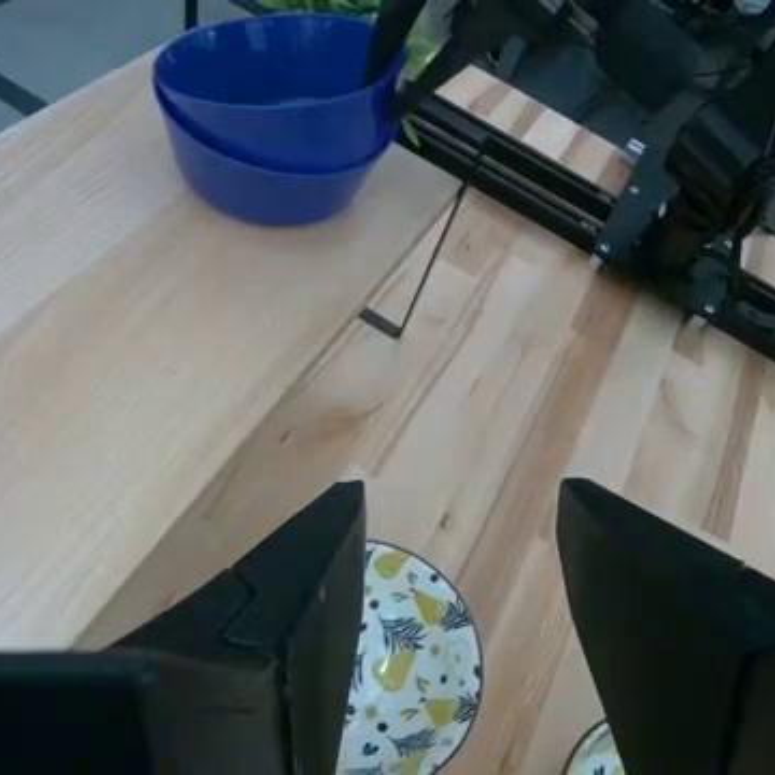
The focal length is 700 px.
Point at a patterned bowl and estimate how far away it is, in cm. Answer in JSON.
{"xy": [416, 666], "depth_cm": 38.3}
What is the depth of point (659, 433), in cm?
55.8
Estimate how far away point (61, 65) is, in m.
1.777
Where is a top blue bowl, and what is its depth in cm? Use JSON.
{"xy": [259, 76], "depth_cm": 36.6}
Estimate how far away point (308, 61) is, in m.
0.364
